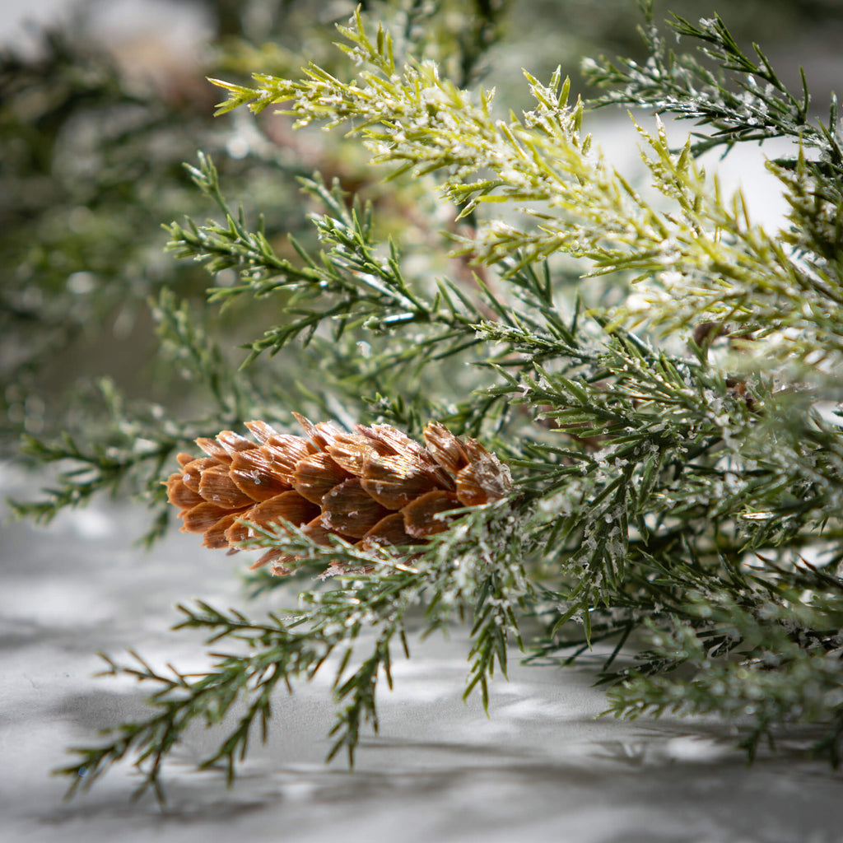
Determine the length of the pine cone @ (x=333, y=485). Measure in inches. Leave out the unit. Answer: 2.4
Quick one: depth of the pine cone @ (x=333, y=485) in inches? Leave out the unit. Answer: 7.2
